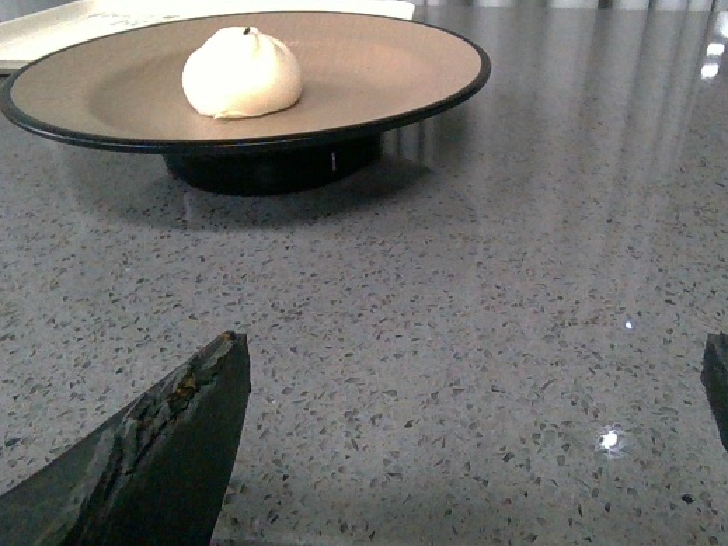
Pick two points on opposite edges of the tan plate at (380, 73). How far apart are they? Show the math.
Physical size ≈ 21.4 cm
Opposite edges: (0, 97), (488, 68)
Apparent size = √((488 − 0)² + (97 − 68)²) = 489 px
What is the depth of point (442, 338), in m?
0.18
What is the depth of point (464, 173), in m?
0.28
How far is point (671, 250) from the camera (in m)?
0.22
